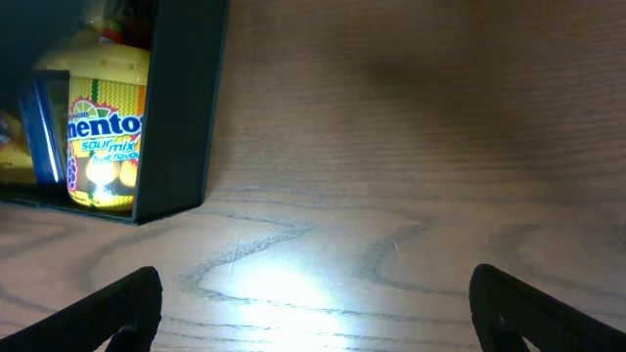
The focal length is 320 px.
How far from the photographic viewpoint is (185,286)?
252mm

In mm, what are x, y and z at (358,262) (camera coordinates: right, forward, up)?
(36, 238, -66)

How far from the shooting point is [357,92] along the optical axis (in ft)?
0.768

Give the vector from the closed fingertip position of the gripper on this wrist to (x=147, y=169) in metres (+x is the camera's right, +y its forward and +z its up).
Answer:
(-0.087, 0.075, 0.038)

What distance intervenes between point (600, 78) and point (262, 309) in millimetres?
294

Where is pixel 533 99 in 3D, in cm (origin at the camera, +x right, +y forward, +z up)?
(15.8, 22.2, 5.3)

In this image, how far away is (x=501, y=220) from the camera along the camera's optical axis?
22.6 cm

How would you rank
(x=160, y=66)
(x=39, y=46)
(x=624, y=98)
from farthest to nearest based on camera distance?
(x=39, y=46)
(x=624, y=98)
(x=160, y=66)

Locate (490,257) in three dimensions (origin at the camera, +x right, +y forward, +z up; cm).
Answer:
(13.1, 22.8, -6.0)

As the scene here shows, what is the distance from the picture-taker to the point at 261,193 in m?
0.244

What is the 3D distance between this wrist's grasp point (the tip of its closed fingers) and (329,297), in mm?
158

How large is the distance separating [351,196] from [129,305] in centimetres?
17.5

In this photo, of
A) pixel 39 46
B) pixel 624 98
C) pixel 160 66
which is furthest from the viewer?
pixel 39 46

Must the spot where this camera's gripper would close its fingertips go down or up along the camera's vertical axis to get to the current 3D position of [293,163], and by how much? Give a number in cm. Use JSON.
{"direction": "up", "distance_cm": 4.3}

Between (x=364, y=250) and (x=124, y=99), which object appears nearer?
(x=124, y=99)

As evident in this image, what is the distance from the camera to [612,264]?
0.220 m

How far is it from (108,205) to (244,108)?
11.4 cm

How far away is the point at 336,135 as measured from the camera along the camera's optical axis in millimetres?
237

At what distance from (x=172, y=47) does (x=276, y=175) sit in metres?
0.110

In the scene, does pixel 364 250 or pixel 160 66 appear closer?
pixel 160 66

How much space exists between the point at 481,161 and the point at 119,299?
9.05 inches

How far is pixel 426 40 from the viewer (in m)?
0.228

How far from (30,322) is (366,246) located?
0.290 metres

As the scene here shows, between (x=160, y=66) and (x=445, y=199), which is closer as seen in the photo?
(x=160, y=66)

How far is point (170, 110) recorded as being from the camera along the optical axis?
0.184 m

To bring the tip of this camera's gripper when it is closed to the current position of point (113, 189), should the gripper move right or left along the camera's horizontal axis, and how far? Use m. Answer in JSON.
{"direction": "left", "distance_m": 0.110}

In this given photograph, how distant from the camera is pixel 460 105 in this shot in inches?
8.94
